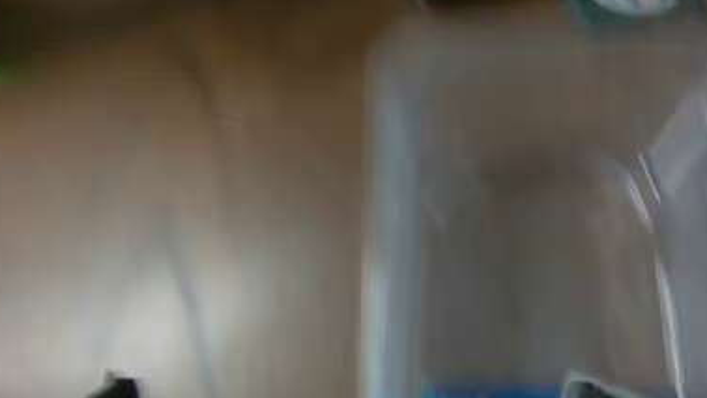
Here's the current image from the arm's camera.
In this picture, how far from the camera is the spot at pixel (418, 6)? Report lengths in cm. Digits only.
34.1
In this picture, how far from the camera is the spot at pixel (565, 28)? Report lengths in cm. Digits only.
32.1
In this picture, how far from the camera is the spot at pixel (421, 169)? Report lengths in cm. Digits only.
31.1
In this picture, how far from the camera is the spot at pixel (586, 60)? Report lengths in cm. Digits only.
31.3
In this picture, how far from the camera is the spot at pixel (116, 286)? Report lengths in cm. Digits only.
32.1
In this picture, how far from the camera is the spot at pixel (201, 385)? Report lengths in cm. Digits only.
29.7
